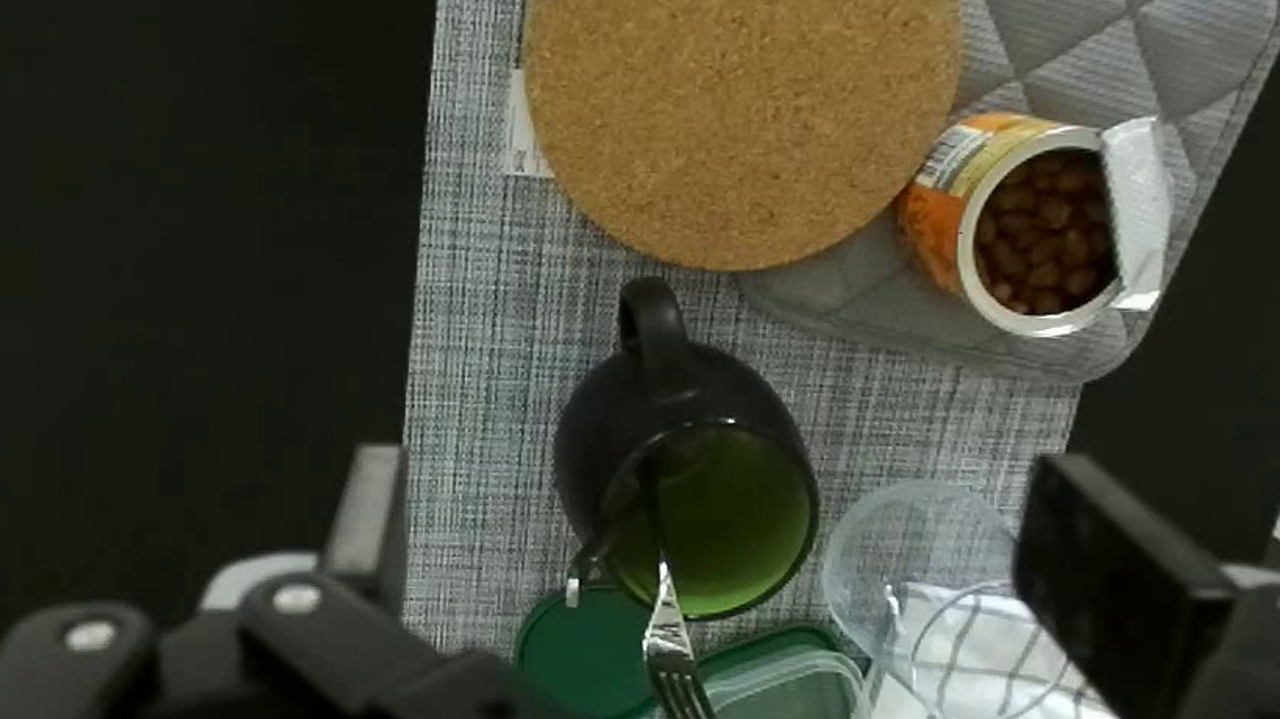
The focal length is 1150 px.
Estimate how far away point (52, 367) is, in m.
0.508
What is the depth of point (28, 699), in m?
0.098
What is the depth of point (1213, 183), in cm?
51.3
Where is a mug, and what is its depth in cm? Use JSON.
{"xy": [675, 418], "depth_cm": 43.0}
